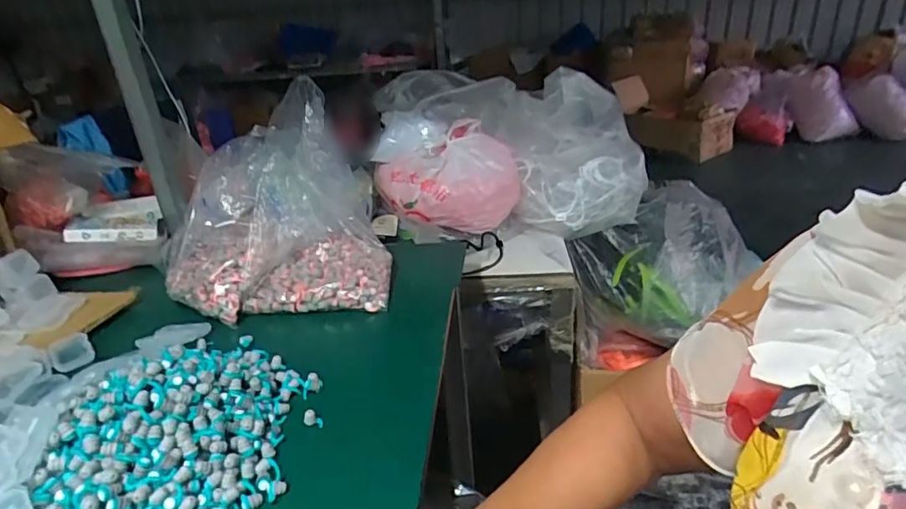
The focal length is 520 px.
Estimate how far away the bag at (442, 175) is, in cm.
88.2
